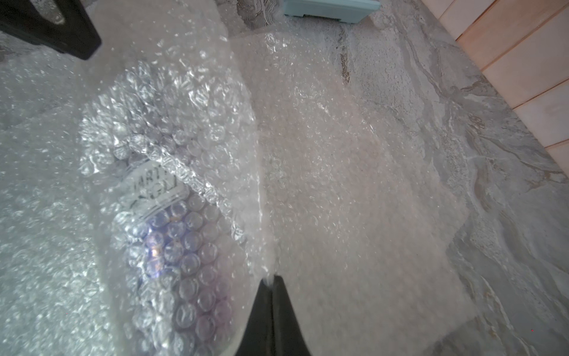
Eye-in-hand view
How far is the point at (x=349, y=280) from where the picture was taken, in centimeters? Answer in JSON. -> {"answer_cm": 16.7}
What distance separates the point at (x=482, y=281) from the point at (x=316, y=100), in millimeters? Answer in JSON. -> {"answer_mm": 228}
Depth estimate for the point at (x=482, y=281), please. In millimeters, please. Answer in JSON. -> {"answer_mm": 182}
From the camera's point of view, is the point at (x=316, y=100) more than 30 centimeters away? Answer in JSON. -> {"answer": false}
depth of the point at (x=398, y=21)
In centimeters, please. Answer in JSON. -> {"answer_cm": 30.7}
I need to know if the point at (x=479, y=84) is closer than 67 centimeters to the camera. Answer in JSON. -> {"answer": true}
